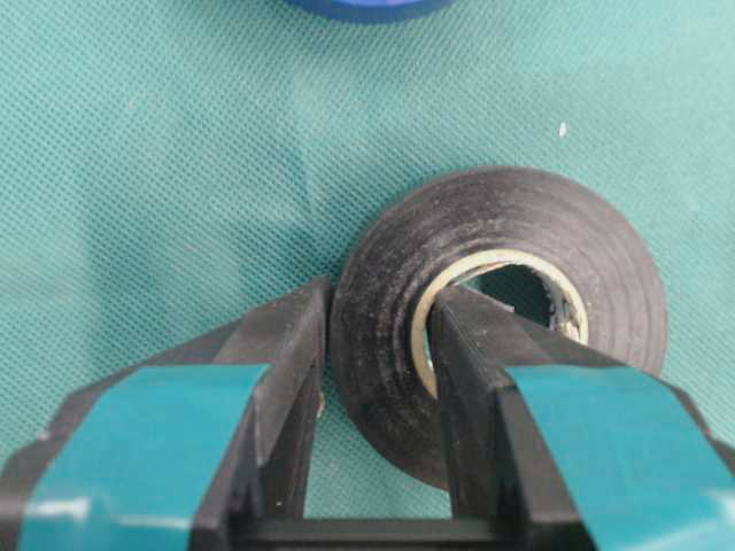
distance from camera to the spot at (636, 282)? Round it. Roughly 14cm.
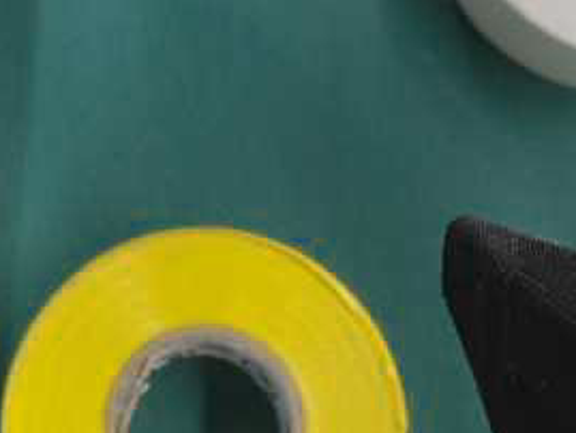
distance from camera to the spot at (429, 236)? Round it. Roughly 28cm.
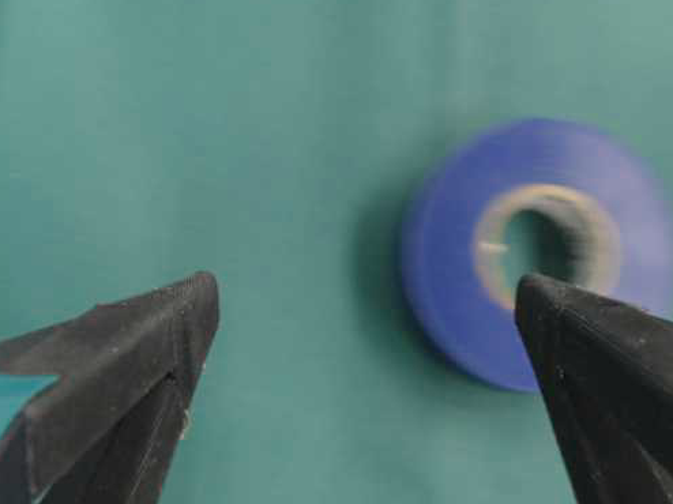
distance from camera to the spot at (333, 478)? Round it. Roughly 23cm.
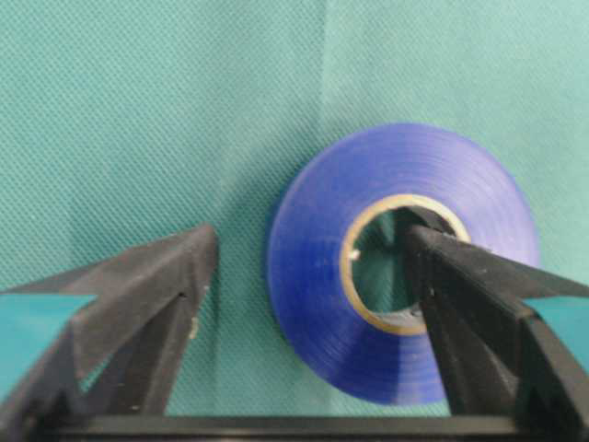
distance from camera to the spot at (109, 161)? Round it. Roughly 16cm.
